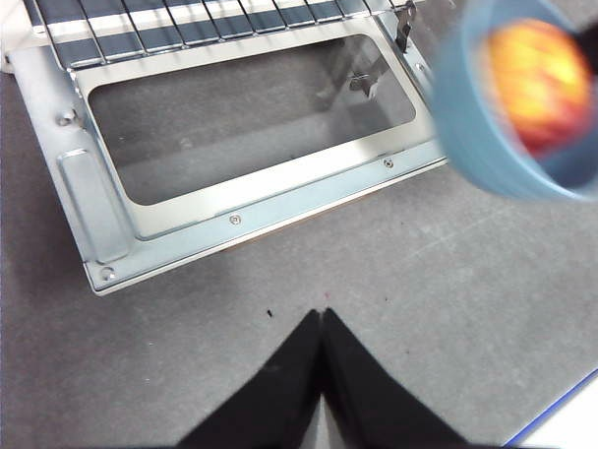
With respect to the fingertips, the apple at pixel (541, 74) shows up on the right side of the frame.
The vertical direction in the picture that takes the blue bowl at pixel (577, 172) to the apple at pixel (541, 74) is up.
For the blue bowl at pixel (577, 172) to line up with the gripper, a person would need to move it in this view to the left.
